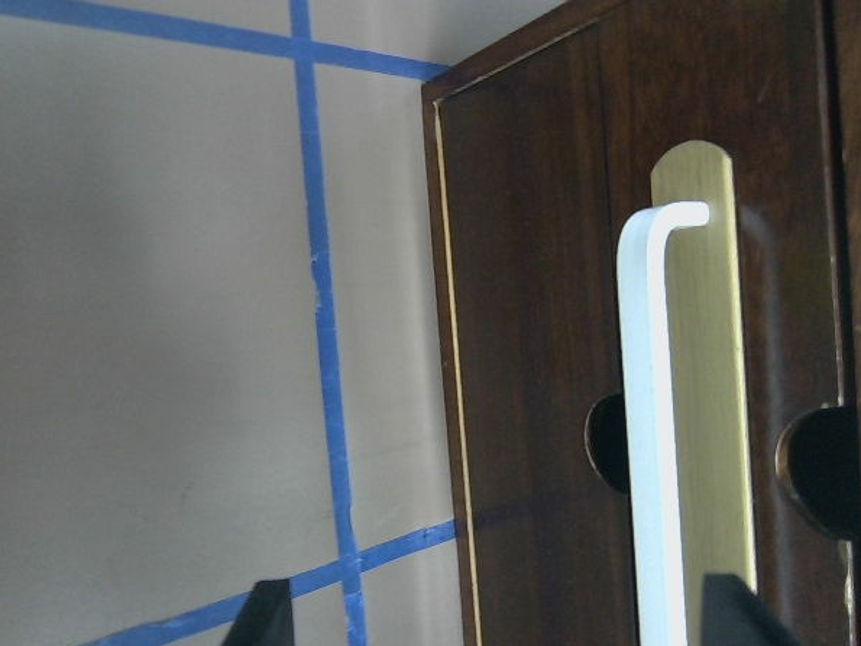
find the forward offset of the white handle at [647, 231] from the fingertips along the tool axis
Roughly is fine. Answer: 2 in
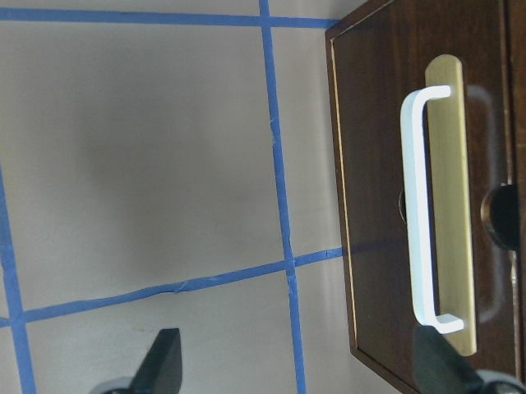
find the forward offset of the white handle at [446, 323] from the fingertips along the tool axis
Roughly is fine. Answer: 4 in
